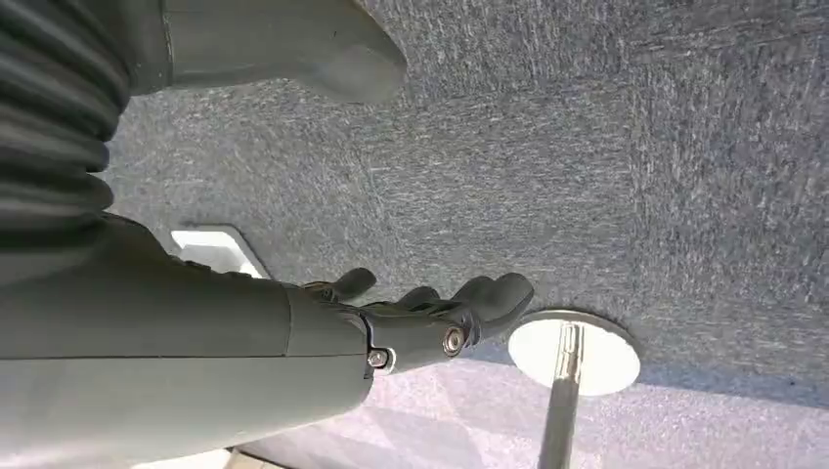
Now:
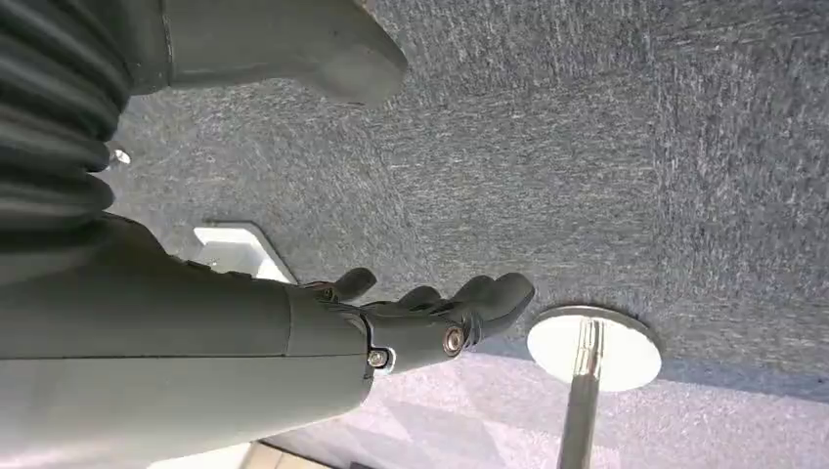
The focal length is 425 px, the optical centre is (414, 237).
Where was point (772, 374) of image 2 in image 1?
[747, 377]
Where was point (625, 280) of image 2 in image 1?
[603, 284]
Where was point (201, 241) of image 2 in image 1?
[179, 245]
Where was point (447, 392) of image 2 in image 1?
[429, 398]
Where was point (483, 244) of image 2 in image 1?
[463, 248]
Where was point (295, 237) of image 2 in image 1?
[275, 241]
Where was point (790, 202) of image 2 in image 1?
[760, 206]
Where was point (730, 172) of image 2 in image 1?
[703, 176]
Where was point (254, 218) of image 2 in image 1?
[234, 221]
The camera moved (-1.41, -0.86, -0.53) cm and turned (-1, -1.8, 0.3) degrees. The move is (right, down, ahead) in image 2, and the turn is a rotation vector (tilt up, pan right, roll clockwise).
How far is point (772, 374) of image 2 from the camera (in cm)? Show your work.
In image 1: (747, 377)
Lens distortion: small
With the camera's turn undone = (747, 377) rotated by (1, 1.8, -0.3) degrees = (768, 370)
Disparity in x = 768 − 772 = -4 px, too small to triangulate
Depth by eye ≈ 90.2 cm
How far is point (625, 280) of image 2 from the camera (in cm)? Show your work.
In image 1: (603, 284)
Lens distortion: small
With the camera's turn undone = (603, 284) rotated by (1, 1.8, -0.3) degrees = (619, 276)
Disparity in x = 619 − 625 = -6 px, too small to triangulate
Depth by eye ≈ 86.6 cm
